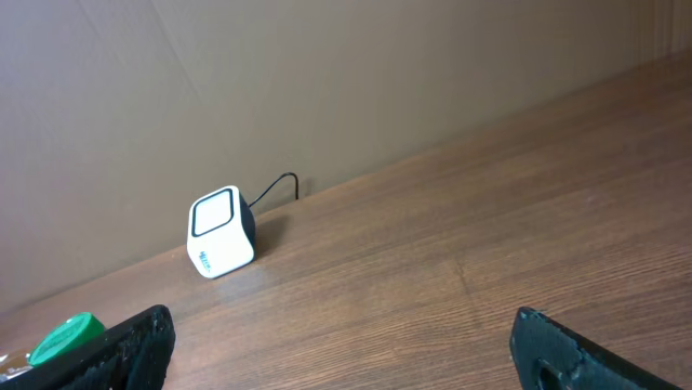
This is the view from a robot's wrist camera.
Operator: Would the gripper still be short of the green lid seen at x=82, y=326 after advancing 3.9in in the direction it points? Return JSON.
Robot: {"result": true}
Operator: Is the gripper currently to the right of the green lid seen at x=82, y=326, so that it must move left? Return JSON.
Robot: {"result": true}
